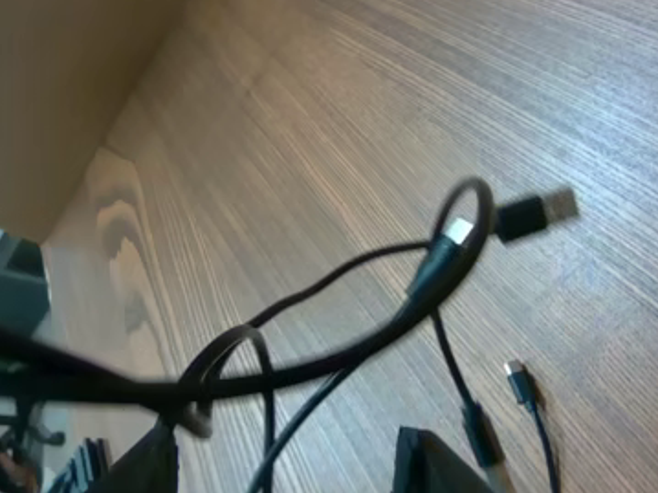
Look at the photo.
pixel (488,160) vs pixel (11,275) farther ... pixel (11,275)
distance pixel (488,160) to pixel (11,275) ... 2388 millimeters
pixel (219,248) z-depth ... 546 millimeters
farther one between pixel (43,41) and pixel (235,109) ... pixel (43,41)
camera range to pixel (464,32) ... 409 millimeters
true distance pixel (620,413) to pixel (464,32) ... 261 millimeters
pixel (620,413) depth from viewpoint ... 283 millimeters
